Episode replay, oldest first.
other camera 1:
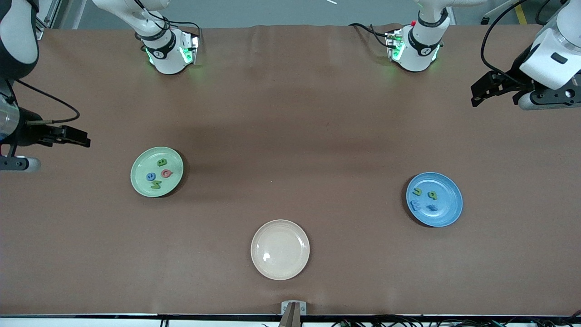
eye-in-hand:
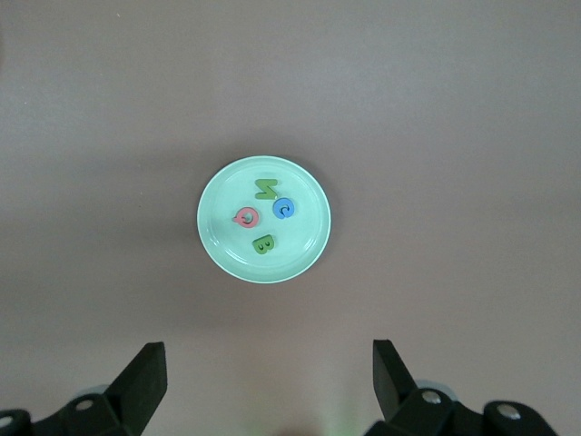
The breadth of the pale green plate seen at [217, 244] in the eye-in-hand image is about 19.9 cm.
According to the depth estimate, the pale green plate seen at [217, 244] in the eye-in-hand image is 54.7 cm from the camera.
